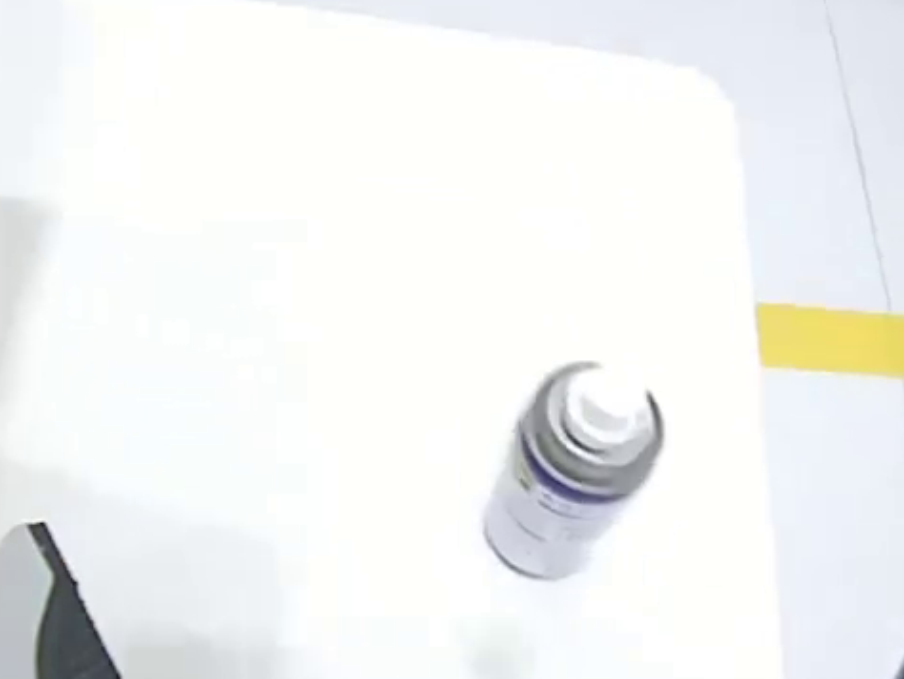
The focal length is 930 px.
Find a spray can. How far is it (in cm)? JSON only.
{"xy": [586, 435], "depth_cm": 25.9}
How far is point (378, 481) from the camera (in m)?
0.356
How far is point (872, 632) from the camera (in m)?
1.031
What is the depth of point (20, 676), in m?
0.092
